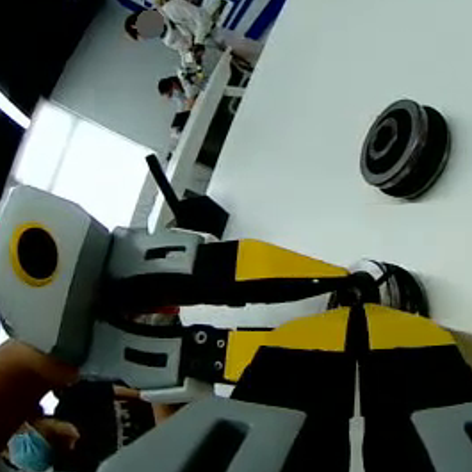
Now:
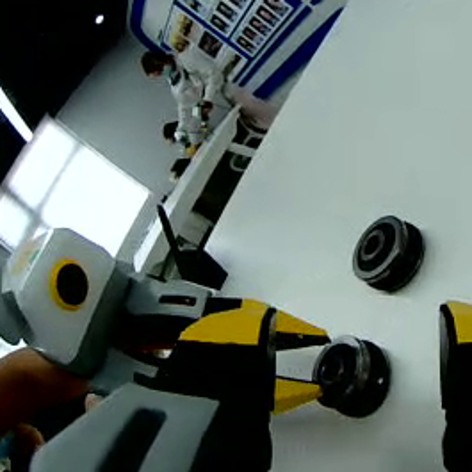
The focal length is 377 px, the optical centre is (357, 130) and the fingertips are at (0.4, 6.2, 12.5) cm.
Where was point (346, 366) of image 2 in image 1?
[366, 298]
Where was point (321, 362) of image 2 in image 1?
[335, 298]
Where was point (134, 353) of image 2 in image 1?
[122, 324]
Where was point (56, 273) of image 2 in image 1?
[16, 242]
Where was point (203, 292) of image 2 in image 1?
[194, 239]
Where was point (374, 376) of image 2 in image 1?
[407, 306]
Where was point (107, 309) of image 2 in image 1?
[86, 277]
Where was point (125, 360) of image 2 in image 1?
[112, 334]
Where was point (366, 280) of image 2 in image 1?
[379, 186]
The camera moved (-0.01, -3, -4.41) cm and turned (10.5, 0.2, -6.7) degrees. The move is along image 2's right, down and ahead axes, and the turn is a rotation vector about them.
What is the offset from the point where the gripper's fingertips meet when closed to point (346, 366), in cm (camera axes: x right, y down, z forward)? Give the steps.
In image 1: (366, 298)
Lens distortion: too large to triangulate
Depth ~ 15.7 cm
Right of the camera ~ -0.6 cm
Down from the camera ~ 11.4 cm
Offset = (right, down, depth) - fingertips = (-0.6, 11.4, 15.7) - (0.4, 6.2, 12.5) = (-1.0, 5.2, 3.2) cm
Is that point where the fingertips would close? no
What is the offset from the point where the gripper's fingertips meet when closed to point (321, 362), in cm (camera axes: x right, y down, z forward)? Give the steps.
In image 1: (335, 298)
Lens distortion: too large to triangulate
Depth ~ 17.2 cm
Right of the camera ~ -1.9 cm
Down from the camera ~ 12.3 cm
Offset = (right, down, depth) - fingertips = (-1.9, 12.3, 17.2) - (0.4, 6.2, 12.5) = (-2.3, 6.1, 4.7) cm
Is that point where the fingertips would close? no
